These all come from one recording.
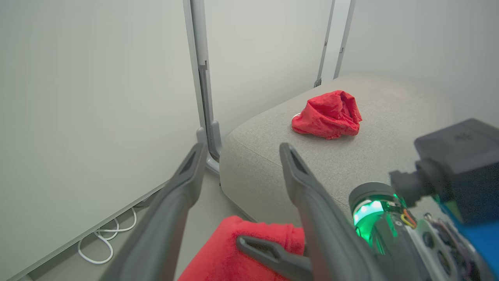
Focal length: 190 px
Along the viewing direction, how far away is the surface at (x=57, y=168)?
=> Around 47.1 centimetres.
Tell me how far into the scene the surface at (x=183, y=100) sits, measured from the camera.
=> Around 68.9 centimetres.
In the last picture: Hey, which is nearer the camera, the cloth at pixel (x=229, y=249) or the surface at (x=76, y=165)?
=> The cloth at pixel (x=229, y=249).
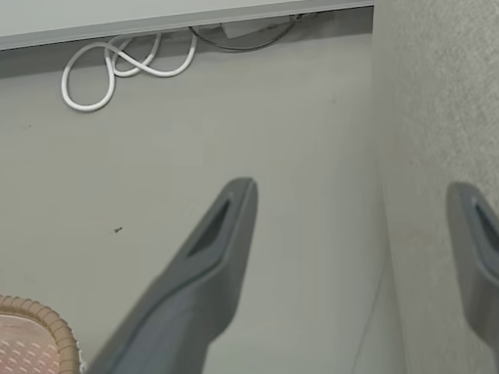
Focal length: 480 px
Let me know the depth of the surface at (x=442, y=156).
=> Around 18.1 centimetres.
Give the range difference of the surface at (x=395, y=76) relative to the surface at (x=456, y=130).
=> Around 8.5 centimetres.
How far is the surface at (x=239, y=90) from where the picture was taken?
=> Around 68.6 centimetres.
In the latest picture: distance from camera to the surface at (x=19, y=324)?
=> Around 35.4 centimetres.
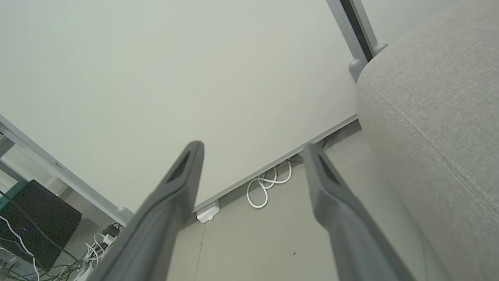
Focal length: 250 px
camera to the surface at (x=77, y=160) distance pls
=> Around 83.6 centimetres.
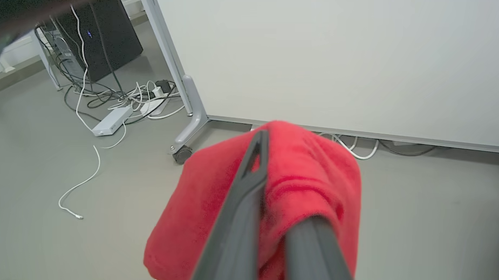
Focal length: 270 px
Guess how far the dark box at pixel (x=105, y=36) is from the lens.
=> Around 183.2 centimetres.
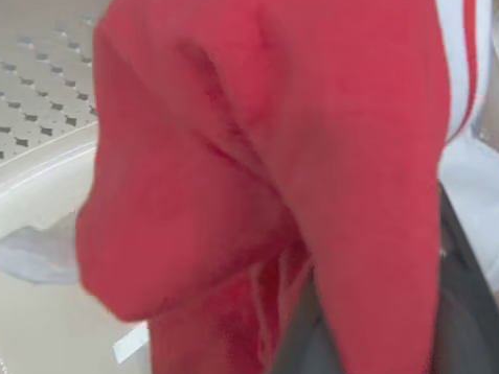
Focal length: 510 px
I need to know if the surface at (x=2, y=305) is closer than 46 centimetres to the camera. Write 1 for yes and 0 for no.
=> 1
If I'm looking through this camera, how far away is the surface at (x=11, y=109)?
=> Around 27.1 centimetres.
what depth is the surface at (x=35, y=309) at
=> Around 30.6 centimetres.
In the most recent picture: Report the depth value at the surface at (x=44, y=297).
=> Around 30.6 centimetres.
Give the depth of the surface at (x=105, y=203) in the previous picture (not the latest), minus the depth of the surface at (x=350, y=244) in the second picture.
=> 36.9 centimetres.
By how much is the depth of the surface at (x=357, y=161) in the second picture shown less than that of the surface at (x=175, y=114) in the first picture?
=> 12.1 centimetres.
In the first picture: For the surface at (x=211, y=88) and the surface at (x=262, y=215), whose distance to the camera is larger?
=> The surface at (x=211, y=88).
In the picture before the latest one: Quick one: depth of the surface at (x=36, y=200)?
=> Around 95.8 centimetres.
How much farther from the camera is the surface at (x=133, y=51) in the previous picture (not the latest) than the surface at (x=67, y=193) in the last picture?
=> 177.6 centimetres.
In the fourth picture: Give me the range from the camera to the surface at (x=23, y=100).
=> Around 185.0 centimetres.
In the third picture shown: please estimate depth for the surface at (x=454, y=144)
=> Around 22.8 centimetres.
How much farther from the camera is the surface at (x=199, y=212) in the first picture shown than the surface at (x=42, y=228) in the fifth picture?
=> 42.0 centimetres.
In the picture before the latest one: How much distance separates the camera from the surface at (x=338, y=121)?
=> Around 73.6 centimetres.
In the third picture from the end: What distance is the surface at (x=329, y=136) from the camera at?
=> Around 91.2 centimetres.
